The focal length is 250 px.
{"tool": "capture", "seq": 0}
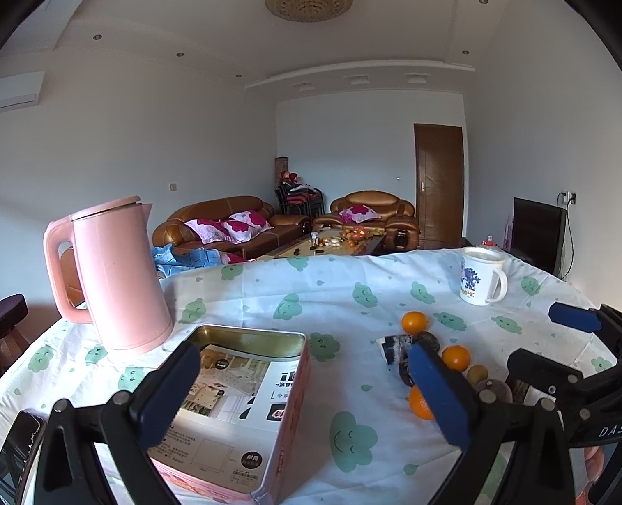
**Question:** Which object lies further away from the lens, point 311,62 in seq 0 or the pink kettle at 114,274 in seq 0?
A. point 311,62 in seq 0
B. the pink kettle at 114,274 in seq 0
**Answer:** A

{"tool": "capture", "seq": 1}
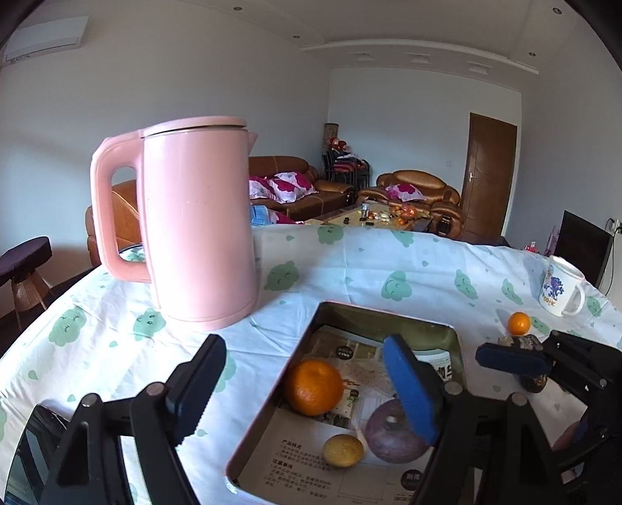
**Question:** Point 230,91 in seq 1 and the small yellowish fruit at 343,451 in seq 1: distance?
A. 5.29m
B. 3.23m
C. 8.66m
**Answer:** B

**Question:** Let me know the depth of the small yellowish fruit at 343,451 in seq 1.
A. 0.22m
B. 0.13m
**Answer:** B

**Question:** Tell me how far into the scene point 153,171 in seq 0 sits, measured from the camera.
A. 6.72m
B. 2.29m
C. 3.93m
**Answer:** B

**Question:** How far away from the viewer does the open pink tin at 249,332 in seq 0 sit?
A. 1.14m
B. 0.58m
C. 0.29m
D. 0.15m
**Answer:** C

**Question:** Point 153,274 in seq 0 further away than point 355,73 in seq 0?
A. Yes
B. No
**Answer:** B

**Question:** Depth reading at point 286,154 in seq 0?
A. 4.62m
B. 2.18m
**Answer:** A

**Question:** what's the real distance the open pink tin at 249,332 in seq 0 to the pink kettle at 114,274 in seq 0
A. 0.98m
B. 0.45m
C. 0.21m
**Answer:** C

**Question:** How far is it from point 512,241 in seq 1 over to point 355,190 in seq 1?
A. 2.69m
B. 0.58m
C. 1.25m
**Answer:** A

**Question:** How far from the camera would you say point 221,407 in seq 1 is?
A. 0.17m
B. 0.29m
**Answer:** A

